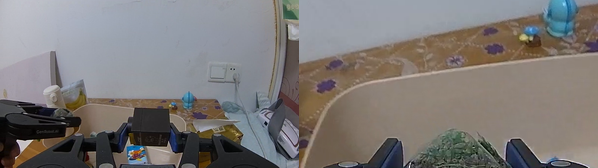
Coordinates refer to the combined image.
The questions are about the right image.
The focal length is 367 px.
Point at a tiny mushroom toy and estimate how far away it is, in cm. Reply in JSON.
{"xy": [531, 36], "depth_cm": 52.0}
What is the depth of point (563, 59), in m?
0.284
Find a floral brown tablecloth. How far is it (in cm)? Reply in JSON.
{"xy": [457, 50], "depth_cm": 53.7}
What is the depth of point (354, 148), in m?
0.280
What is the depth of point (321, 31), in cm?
52.8
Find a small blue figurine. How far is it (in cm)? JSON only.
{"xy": [560, 14], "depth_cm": 52.0}
